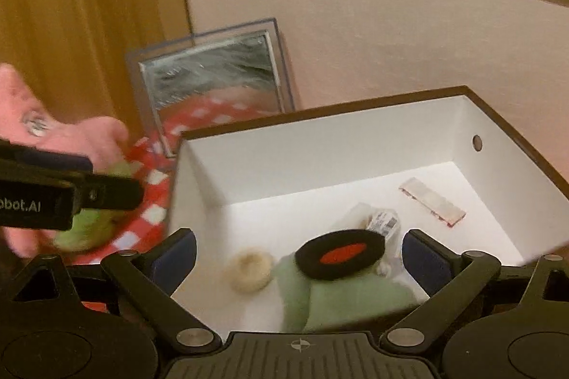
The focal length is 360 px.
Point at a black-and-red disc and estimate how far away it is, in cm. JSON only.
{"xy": [336, 254], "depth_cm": 31.4}
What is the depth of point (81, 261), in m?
0.37
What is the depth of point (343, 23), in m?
0.47
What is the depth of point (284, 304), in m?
0.32
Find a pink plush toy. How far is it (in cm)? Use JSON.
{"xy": [21, 117], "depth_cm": 34.1}
